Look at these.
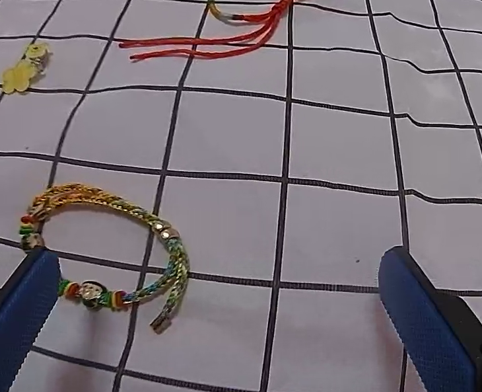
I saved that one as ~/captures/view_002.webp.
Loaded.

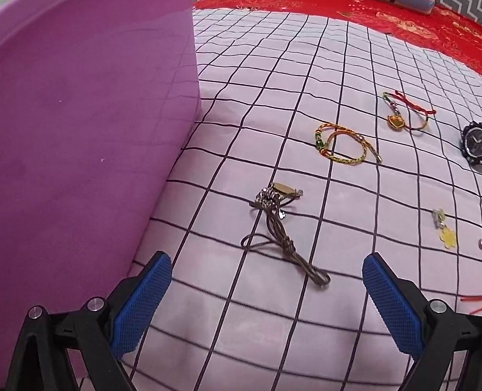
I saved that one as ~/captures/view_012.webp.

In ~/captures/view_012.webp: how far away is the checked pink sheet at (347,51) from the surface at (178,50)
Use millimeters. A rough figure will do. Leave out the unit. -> 311
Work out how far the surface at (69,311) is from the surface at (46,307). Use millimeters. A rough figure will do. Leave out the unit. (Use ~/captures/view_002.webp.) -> 36
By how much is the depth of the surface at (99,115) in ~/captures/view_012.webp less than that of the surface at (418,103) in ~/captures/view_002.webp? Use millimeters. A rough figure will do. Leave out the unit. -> 69
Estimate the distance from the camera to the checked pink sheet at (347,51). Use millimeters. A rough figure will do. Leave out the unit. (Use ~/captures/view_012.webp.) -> 334
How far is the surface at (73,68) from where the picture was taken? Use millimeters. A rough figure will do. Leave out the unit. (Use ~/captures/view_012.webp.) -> 77
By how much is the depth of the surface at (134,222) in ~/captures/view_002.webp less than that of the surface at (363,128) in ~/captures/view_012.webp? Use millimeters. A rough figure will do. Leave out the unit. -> 84
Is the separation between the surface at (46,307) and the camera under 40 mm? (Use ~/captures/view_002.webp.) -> no
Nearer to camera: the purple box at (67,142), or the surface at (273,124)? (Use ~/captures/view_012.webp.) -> purple box at (67,142)
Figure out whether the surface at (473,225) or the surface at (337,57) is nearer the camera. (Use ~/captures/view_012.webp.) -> surface at (473,225)
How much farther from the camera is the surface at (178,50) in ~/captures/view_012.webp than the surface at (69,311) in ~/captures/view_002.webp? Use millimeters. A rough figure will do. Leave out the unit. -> 32
